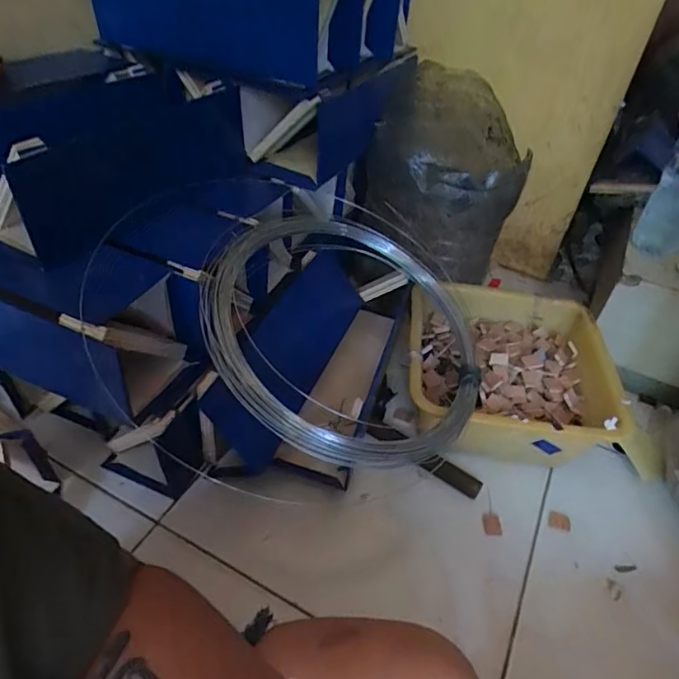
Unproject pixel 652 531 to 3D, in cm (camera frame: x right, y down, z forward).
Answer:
(38.8, 23.8, 61.8)

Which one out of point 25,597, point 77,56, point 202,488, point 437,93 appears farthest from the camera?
point 437,93

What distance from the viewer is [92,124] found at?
62.3cm

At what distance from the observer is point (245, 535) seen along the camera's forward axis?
615 mm

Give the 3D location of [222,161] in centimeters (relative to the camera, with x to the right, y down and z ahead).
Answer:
(-16.2, -24.5, 68.6)

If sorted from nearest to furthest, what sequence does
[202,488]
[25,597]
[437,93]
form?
[25,597], [202,488], [437,93]

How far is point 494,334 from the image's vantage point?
740mm

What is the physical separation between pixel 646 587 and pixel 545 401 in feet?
0.776

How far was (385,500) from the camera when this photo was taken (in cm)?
63.9

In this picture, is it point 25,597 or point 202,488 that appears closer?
point 25,597

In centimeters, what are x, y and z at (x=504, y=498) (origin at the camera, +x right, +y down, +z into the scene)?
(21.2, 20.3, 63.8)

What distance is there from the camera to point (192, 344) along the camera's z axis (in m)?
0.637

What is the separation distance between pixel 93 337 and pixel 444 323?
51.0cm

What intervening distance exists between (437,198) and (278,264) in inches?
10.32

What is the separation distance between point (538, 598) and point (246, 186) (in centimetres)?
61.6

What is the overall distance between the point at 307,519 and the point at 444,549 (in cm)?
17.2

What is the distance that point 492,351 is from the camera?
70.9 cm

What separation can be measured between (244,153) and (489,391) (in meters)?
0.479

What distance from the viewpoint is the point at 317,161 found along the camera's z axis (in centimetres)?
85.5

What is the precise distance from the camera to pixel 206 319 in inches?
20.15

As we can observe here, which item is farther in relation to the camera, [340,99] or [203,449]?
[340,99]

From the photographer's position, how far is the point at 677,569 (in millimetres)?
591

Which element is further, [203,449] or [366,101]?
[366,101]
